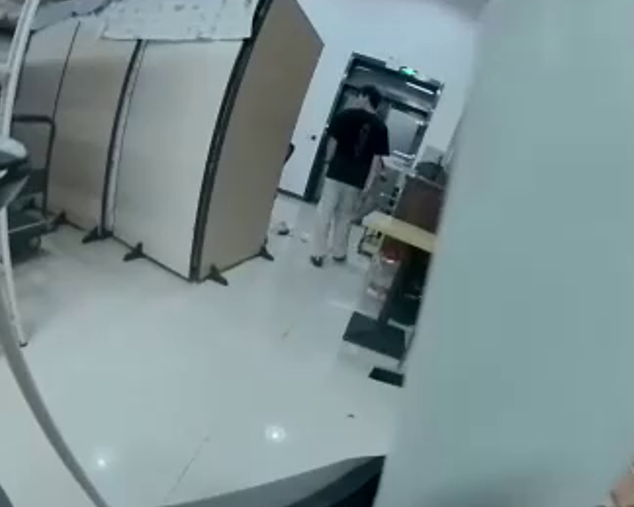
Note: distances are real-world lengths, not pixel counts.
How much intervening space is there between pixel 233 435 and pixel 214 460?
12.4 cm

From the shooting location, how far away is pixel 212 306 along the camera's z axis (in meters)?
1.715

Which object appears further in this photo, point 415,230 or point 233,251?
point 233,251

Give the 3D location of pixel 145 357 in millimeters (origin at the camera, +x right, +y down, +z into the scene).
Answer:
(-754, 407, 1193)

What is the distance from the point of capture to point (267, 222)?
2625 mm

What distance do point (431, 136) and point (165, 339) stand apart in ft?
18.900

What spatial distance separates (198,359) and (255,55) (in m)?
1.574

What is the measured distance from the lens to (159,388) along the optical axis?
1.055 m

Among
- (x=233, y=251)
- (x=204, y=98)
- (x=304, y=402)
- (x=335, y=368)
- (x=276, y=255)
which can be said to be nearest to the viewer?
(x=304, y=402)

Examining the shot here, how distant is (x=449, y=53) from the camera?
16.811 ft

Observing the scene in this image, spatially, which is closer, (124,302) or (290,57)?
(124,302)

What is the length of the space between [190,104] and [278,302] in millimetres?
1304

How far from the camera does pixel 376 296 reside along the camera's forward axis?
2.126 metres

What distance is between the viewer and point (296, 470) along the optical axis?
844 millimetres

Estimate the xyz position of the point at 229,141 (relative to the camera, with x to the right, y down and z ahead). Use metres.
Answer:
(-0.506, -0.636, 1.725)

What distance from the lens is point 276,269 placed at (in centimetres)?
250.4

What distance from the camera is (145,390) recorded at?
1025 mm

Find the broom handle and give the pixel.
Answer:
[584, 206]
